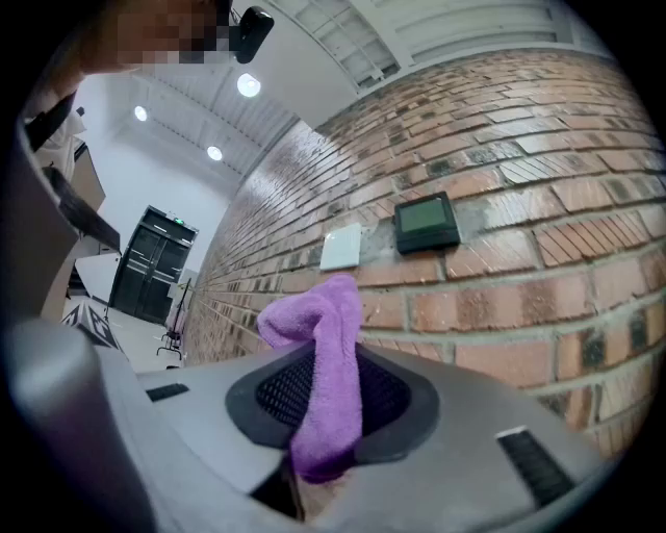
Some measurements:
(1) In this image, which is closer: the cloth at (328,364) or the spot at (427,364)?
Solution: spot at (427,364)
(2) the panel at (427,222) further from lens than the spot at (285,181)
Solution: no
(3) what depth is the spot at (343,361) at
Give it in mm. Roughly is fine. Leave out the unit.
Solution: 93
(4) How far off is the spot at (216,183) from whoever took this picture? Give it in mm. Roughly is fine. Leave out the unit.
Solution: 3467
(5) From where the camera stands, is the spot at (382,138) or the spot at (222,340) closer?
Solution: spot at (382,138)
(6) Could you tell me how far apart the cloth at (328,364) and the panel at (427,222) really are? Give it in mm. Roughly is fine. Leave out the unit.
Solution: 209
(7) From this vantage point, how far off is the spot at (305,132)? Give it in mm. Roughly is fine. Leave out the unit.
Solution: 1038
